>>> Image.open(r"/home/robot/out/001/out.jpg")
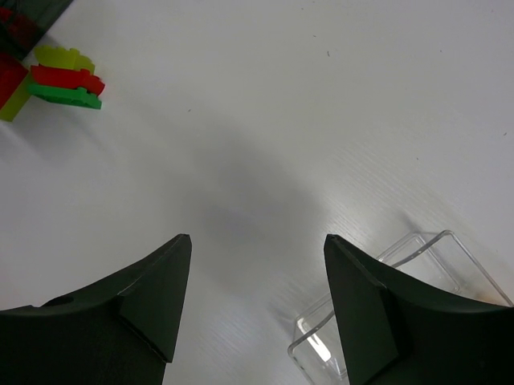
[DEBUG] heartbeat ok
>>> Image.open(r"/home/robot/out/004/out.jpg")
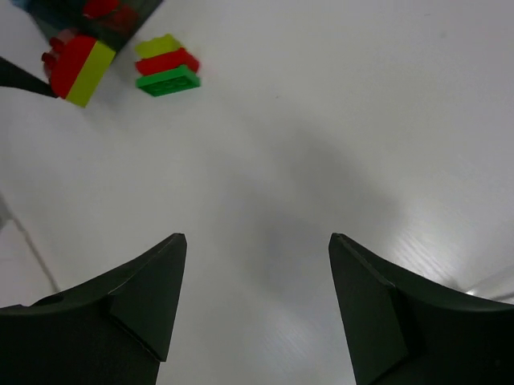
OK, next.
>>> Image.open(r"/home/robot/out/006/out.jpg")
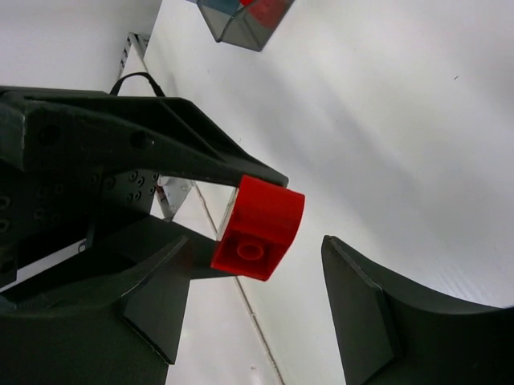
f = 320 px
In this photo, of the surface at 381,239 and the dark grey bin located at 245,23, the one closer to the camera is the surface at 381,239.
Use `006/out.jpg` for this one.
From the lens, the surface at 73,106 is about 5 in away.
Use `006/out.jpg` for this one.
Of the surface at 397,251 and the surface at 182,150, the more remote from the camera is the surface at 397,251.
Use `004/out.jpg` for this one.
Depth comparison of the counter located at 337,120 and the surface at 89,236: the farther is the surface at 89,236.
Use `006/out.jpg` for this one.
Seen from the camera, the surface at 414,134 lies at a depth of 10 in.
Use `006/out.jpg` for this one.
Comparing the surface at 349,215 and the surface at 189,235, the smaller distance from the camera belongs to the surface at 189,235.
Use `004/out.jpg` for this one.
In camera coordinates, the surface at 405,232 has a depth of 11 in.
